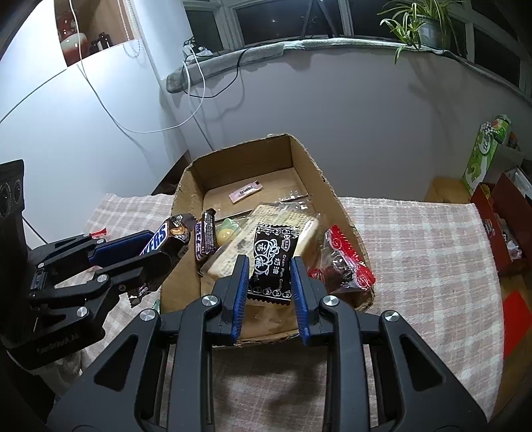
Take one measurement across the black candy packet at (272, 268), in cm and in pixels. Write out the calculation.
Physical size ~ 4.8 cm
Edges: (268, 301), (278, 224)
Apparent size = sqrt((278 - 268)**2 + (301 - 224)**2) = 78 px
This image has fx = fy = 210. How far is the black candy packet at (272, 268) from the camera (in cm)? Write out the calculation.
Depth = focal length * physical size / apparent size = 210 * 4.8 / 78 = 12.9 cm
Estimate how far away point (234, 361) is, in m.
0.15
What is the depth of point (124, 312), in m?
0.20
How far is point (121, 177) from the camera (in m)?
0.49
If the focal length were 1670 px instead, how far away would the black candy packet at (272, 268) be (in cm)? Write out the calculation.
Depth = focal length * physical size / apparent size = 1670 * 4.8 / 78 = 102.8 cm
